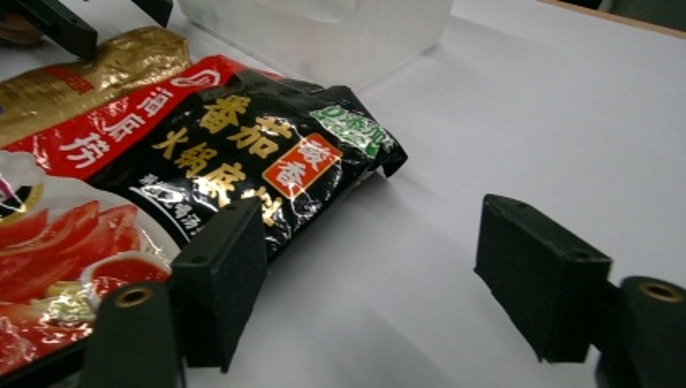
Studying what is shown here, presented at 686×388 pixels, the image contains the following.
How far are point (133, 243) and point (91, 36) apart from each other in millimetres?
159

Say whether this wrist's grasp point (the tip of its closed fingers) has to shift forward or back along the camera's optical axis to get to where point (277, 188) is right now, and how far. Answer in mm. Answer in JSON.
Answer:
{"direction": "forward", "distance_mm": 27}

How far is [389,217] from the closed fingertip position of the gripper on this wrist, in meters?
0.06

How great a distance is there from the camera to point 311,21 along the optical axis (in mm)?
197

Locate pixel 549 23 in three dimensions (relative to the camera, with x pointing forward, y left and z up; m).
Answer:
(0.314, -0.186, 0.153)

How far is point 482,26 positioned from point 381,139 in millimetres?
223

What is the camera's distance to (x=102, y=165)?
16.1 centimetres

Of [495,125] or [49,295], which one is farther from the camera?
[495,125]

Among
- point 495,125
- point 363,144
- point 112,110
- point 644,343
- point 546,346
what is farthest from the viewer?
point 495,125

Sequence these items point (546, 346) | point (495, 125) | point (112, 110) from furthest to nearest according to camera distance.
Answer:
point (495, 125) → point (112, 110) → point (546, 346)

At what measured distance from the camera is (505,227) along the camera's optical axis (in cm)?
8.5

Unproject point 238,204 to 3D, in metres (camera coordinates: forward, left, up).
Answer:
(0.094, 0.028, -0.003)

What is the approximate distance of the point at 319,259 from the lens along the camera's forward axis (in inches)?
6.11

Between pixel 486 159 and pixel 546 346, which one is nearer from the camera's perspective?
pixel 546 346

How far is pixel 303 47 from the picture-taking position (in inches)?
8.56

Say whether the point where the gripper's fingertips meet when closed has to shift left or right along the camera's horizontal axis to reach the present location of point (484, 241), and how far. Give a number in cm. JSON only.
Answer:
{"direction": "right", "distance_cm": 3.0}

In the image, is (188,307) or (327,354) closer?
(188,307)

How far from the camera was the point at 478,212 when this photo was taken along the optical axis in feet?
0.56

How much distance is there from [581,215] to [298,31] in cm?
18.4

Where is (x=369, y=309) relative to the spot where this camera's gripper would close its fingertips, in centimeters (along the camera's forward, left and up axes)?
(2.7, -0.2, -4.0)

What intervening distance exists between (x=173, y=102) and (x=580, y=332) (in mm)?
184

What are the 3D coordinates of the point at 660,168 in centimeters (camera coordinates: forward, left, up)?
(19.2, -17.5, 1.4)

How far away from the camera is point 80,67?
8.23 inches

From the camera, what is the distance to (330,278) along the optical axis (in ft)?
0.49

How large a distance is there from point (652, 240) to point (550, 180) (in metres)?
0.05

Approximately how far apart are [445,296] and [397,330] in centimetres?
2.5

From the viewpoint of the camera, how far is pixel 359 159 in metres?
0.15
